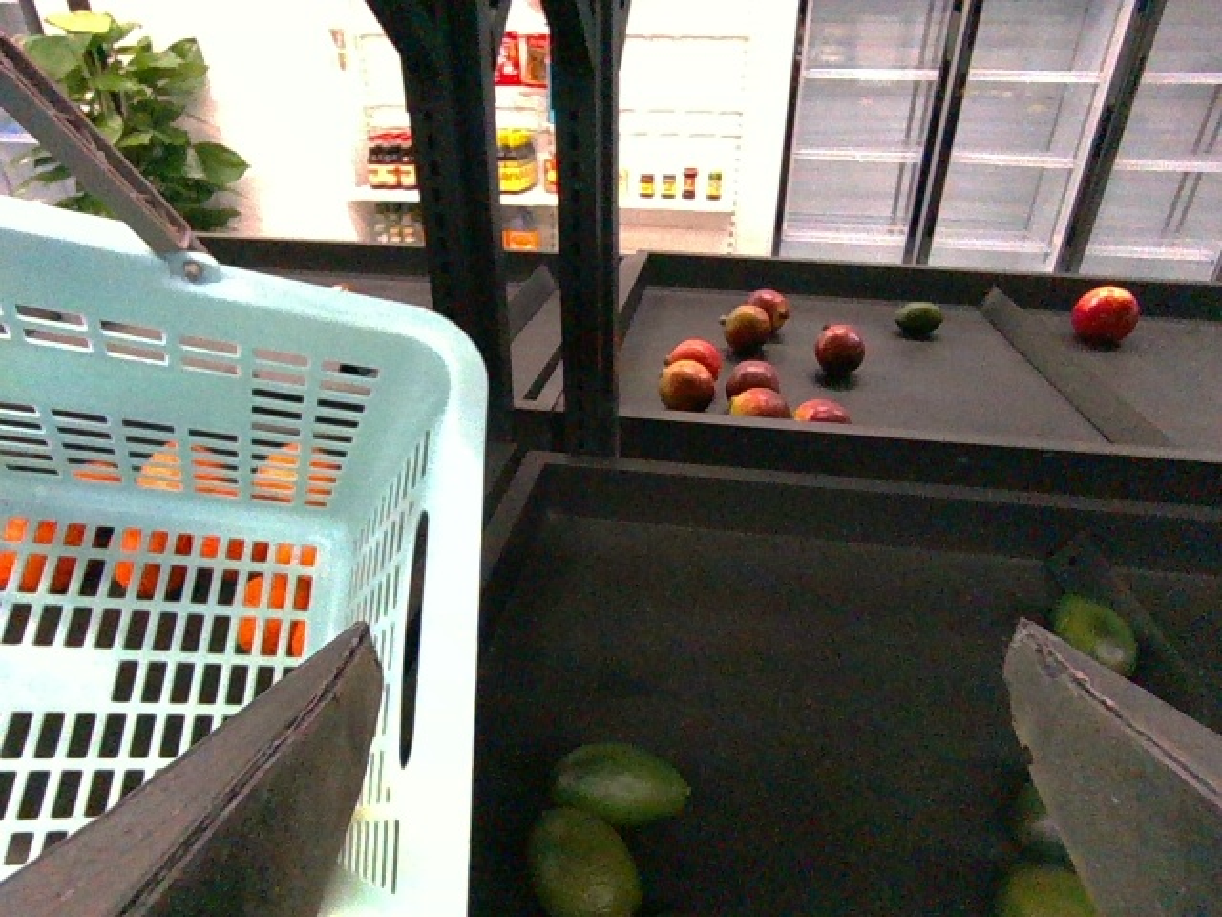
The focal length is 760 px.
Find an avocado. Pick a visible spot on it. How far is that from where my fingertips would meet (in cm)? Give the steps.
Where the fingertips would meet: at (671, 638), depth ≈ 10.0 cm
Avocado: at (619, 782), depth ≈ 51.8 cm
Forward = object depth − fingertip depth = 51.8 − 10.0 = 41.8 cm
Right of the fingertips ≈ -0.3 cm
Down from the fingertips ≈ 19.3 cm
Distance = √(forward² + right² + down²) = √(41.8² + (-0.3)² + 19.3²) = 46.0 cm
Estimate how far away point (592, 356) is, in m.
0.81
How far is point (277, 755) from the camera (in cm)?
7.6
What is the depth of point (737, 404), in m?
1.03
